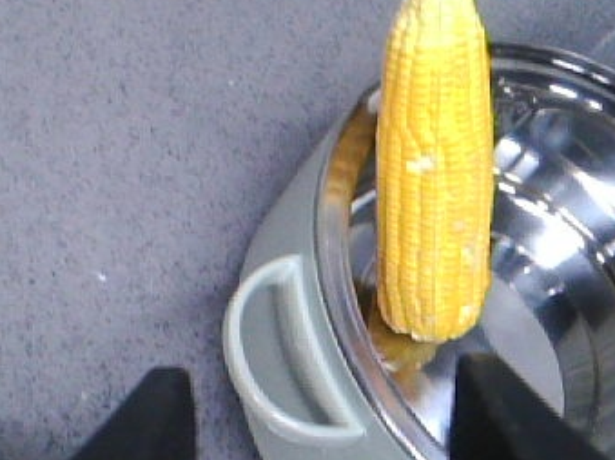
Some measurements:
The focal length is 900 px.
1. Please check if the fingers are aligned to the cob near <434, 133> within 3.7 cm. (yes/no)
No
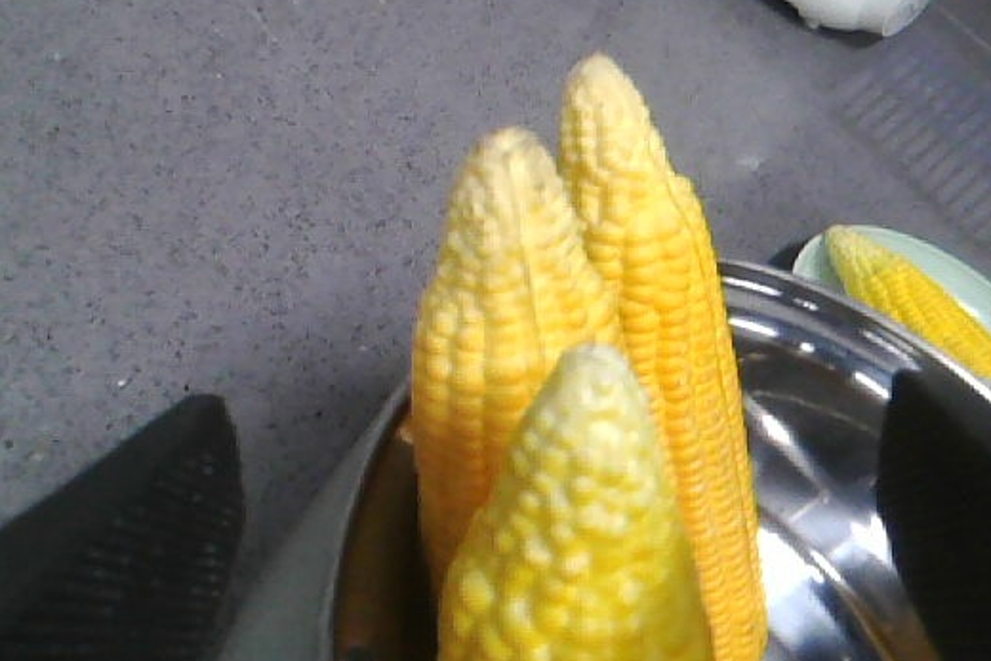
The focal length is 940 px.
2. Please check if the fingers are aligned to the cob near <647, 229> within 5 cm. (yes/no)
Yes
